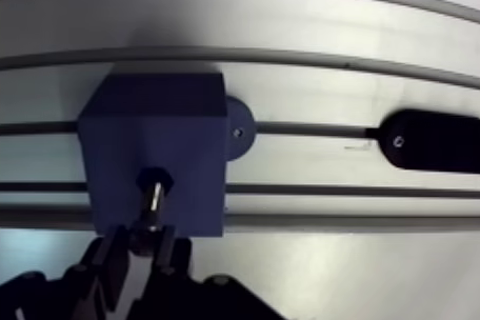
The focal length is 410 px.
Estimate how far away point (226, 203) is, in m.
0.305
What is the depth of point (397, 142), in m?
0.265
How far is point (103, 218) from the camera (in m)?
0.221
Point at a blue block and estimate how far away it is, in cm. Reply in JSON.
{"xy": [152, 120], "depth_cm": 19.0}
